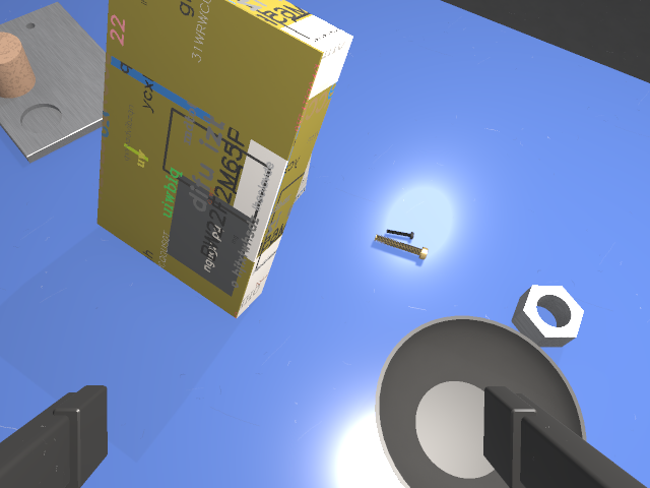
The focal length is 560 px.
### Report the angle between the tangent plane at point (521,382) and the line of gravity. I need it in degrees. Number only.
48

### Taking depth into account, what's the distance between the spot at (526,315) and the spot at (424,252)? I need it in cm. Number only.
8.3

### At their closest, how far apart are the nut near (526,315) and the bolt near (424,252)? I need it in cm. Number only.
7.4

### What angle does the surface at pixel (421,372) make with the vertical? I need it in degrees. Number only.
53

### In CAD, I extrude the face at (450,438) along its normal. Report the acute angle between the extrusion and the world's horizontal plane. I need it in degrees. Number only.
90

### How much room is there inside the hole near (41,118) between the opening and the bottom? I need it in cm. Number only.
0.4

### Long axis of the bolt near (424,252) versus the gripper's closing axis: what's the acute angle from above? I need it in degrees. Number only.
18

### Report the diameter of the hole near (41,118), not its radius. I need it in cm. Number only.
3.1

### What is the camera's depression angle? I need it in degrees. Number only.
59

